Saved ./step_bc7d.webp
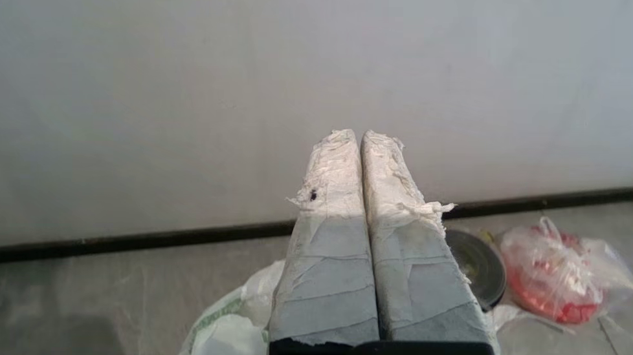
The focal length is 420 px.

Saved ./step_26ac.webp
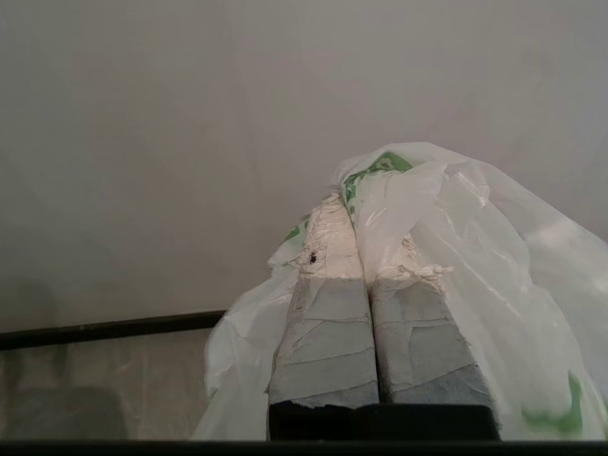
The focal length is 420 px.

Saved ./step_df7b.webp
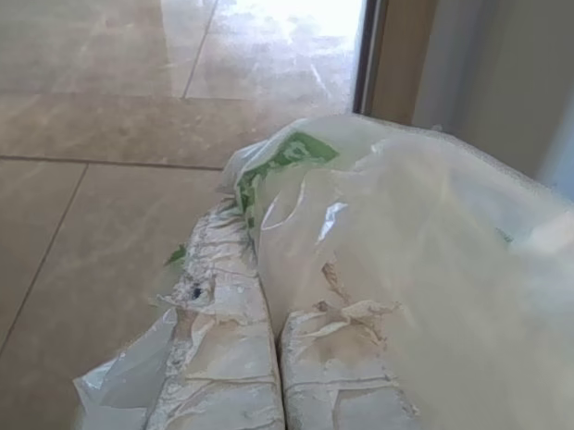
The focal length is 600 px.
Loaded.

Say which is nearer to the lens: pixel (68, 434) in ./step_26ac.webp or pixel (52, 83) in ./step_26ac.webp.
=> pixel (52, 83) in ./step_26ac.webp
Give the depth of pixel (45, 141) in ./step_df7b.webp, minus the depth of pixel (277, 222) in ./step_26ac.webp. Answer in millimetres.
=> 570 mm
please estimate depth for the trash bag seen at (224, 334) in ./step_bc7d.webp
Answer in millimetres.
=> 578 mm
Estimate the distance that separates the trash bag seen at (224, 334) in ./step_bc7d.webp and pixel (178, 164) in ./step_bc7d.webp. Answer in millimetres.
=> 310 mm
